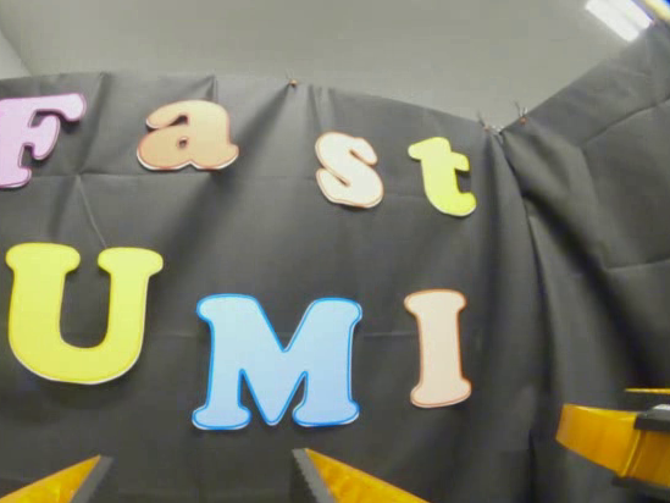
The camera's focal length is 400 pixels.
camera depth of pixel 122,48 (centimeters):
186.6
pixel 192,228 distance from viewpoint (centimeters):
82.3
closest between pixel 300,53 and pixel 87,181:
pixel 87,181
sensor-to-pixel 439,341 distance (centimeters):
84.8
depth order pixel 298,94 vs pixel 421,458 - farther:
pixel 298,94
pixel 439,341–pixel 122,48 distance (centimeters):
244.6
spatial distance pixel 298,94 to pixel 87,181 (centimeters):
65.5
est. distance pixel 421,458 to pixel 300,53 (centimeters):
236.8
